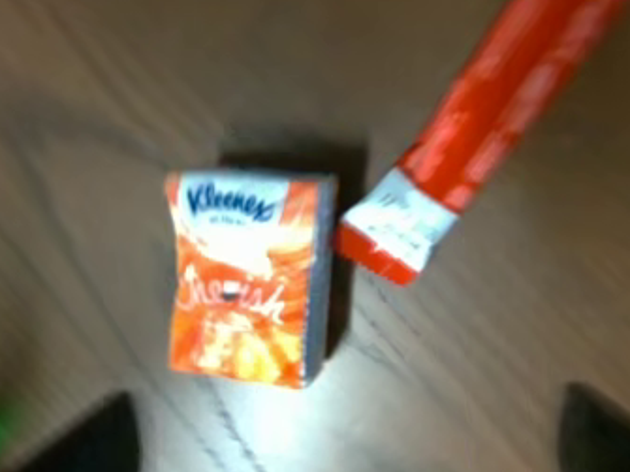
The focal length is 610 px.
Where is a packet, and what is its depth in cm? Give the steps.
Pixel: (251, 217)
Endpoints: (238, 379), (251, 171)
Apparent size = √((251 - 238)² + (379 - 171)²) = 208 px
True size ≈ 7.0 cm
Depth = focal length · true size / apparent size = 610 · 7.0 / 208 = 20.5 cm
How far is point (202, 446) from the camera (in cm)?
24.8
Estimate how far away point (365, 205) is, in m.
0.209
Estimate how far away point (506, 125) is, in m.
0.198
